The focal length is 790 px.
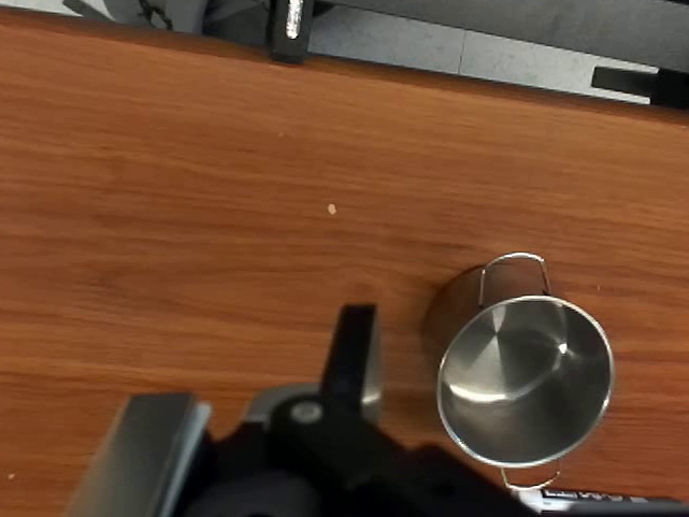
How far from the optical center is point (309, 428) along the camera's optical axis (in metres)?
0.11

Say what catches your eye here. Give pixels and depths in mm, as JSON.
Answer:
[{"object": "table", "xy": [146, 172], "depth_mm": 434}, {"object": "silver pot", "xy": [524, 381], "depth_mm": 475}]

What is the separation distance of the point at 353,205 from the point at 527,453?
17.0 centimetres

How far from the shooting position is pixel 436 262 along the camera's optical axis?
457 mm

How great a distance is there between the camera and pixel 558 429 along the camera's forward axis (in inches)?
17.41

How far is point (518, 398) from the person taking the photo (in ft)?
1.57

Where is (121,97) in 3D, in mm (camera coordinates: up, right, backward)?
(82, -111, -421)

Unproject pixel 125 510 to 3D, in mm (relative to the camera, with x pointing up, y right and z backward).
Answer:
(-29, -24, -95)

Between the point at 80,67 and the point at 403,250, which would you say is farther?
the point at 403,250

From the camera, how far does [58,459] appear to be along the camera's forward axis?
48.6 centimetres

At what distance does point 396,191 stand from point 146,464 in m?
0.35

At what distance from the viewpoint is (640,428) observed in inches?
19.33

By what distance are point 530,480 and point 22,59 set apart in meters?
0.38

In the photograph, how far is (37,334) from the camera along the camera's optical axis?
46.1cm

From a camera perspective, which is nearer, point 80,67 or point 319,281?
point 80,67

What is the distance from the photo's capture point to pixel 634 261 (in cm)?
46.3

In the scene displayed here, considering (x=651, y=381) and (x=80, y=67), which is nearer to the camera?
(x=80, y=67)

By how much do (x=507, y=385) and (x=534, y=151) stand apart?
14.6cm
